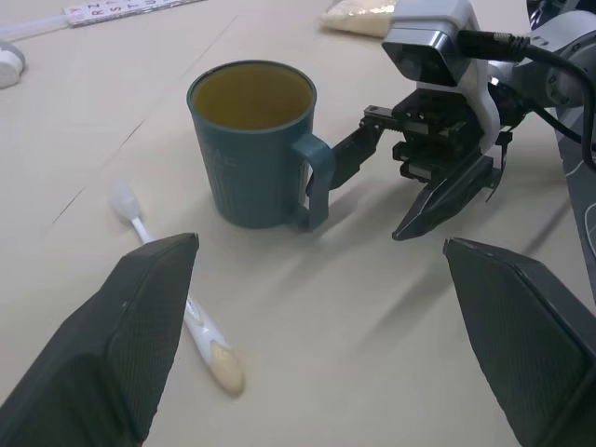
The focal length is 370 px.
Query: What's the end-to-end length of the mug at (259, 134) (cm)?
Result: Around 11.5 cm.
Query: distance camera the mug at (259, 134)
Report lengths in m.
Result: Around 0.210 m.
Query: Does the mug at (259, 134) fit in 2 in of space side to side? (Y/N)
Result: N.
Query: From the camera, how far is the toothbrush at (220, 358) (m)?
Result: Around 0.212 m.
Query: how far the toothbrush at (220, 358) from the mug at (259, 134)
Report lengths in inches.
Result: Around 5.2 in.
